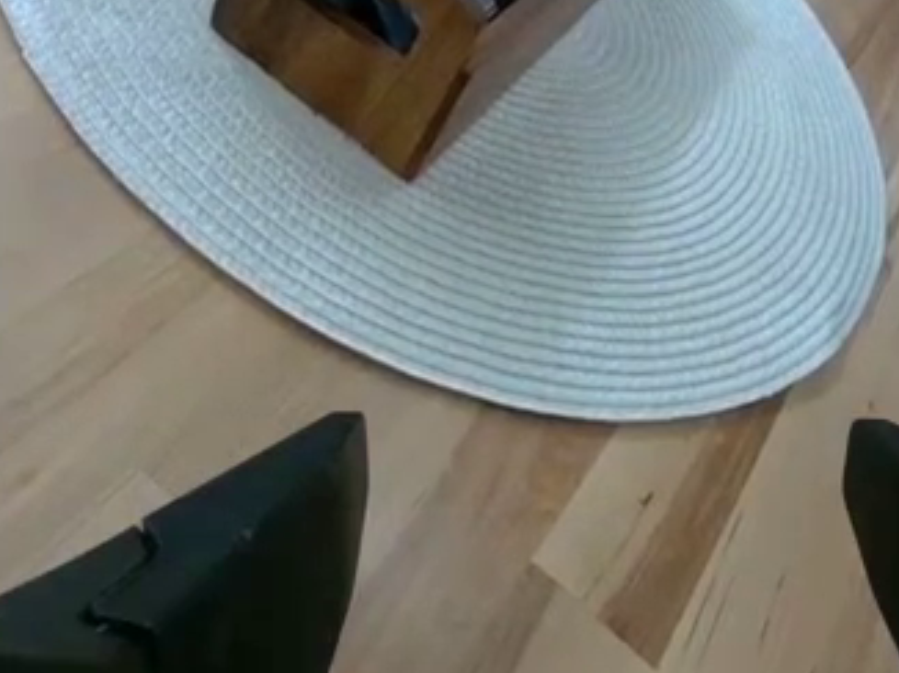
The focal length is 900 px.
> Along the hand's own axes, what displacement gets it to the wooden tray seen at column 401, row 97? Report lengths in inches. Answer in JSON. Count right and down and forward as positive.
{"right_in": -2.1, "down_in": -0.9, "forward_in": 6.9}
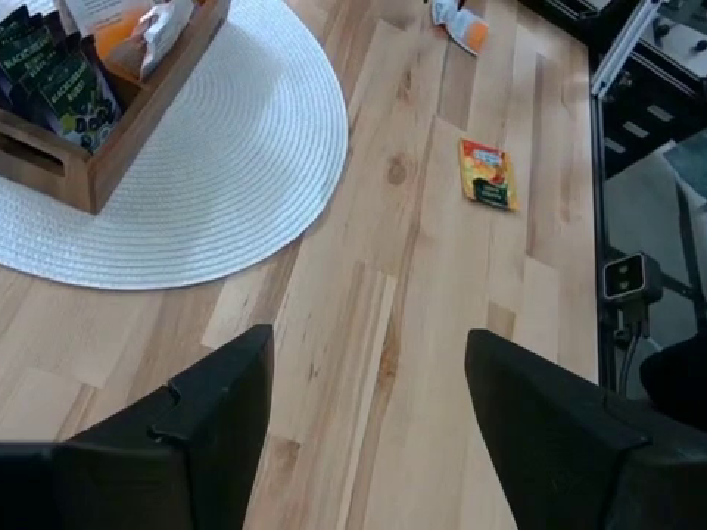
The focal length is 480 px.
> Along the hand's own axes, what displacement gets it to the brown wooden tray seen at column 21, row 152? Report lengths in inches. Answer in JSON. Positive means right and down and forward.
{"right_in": -8.0, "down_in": -1.0, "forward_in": 7.7}
